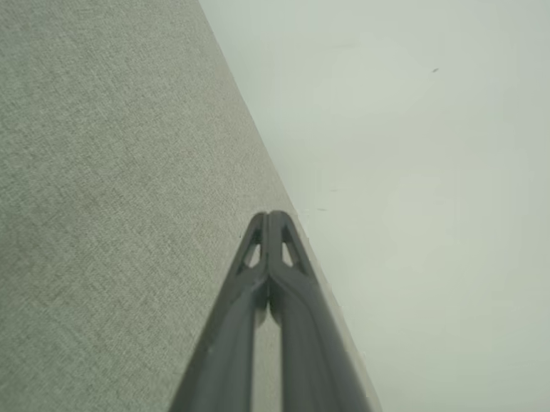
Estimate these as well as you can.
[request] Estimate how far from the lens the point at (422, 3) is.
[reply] Approximately 0.477 meters.
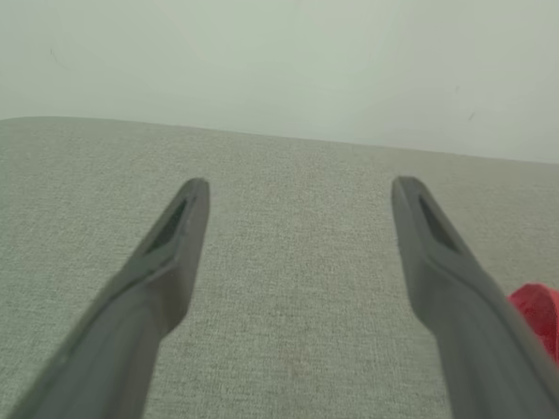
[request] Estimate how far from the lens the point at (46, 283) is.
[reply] Approximately 0.264 meters.
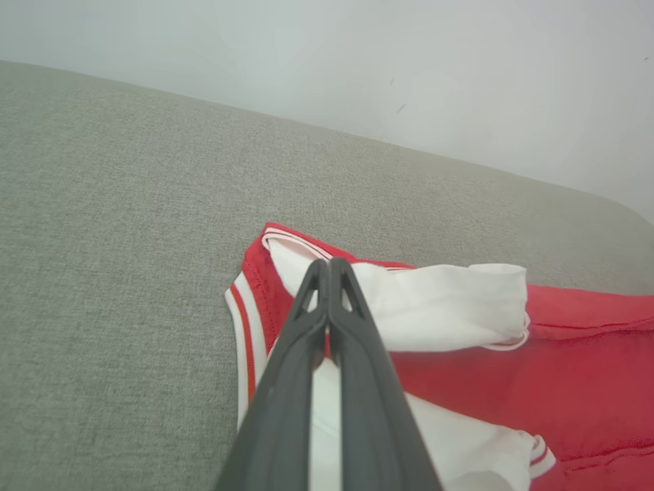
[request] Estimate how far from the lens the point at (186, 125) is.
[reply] Approximately 0.294 meters.
